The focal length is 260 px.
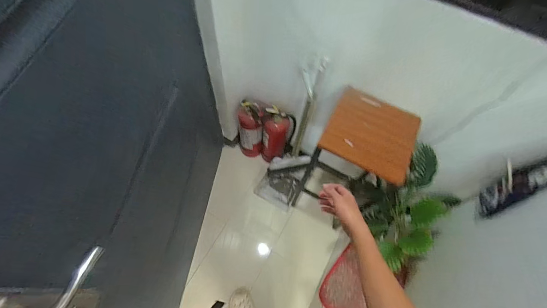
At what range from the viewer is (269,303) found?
51.83 inches

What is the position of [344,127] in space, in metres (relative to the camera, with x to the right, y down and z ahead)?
(0.252, -0.092, 0.913)

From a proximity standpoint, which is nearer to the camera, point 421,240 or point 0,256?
point 0,256

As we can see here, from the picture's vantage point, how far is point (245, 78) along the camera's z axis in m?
1.21

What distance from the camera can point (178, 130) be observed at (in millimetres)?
902

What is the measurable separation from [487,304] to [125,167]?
1.34m

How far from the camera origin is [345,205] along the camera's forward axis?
56.1 centimetres

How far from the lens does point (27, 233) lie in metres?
0.43

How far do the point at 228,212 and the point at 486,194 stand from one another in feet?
3.99

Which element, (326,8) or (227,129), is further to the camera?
(227,129)

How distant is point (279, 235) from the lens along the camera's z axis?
4.804 feet

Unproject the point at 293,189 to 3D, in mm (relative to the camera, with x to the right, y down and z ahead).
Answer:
(117, 214, 1542)

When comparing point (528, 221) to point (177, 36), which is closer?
point (177, 36)

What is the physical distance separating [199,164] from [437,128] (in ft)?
3.29

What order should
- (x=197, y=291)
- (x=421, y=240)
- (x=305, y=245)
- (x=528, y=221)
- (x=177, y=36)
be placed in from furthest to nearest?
(x=305, y=245) → (x=197, y=291) → (x=421, y=240) → (x=528, y=221) → (x=177, y=36)

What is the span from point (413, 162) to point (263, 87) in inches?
28.96

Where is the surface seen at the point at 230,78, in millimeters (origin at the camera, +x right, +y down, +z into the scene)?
(-201, -349, 1201)

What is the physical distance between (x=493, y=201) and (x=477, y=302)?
0.41 m

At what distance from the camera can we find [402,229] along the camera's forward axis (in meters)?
1.16

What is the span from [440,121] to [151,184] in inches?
38.64

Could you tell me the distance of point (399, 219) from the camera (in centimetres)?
117.4

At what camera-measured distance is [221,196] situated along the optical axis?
60.46 inches

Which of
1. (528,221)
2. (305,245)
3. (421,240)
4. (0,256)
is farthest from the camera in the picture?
(305,245)
